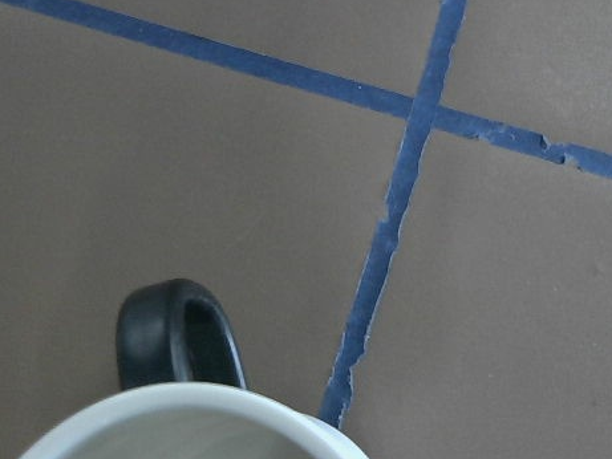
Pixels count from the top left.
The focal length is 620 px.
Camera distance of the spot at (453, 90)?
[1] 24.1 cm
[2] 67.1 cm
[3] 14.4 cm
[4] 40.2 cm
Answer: 1
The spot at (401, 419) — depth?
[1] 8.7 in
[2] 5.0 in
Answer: 1
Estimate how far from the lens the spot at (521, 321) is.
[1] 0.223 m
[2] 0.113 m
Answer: 1
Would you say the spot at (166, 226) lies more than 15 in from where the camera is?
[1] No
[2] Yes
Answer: 1
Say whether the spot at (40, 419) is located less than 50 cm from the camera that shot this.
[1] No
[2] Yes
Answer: 2
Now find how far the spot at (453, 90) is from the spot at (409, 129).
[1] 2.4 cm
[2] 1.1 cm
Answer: 1
